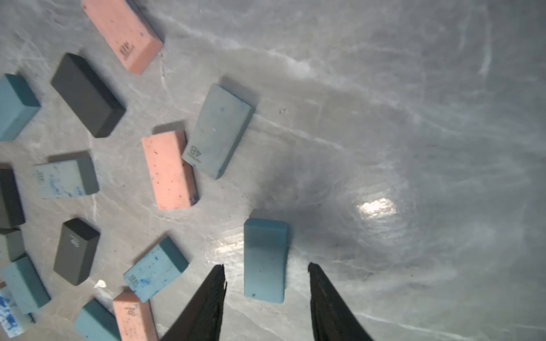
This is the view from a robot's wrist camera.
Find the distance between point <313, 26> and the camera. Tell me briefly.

Point <313, 26> has a depth from the camera of 96mm.

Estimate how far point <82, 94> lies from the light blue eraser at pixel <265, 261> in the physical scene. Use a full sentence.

In the real scene, the light blue eraser at pixel <265, 261> and point <82, 94> are separated by 150mm, point to point.

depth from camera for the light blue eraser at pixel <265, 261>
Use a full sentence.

The light blue eraser at pixel <265, 261> is at a depth of 113mm.

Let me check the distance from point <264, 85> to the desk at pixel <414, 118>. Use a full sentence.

The distance from point <264, 85> to the desk at pixel <414, 118> is 77mm.

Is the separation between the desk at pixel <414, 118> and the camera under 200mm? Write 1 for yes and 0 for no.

1

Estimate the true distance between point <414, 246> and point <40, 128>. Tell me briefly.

Point <414, 246> and point <40, 128> sit about 264mm from each other.

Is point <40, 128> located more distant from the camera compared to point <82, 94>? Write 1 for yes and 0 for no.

1

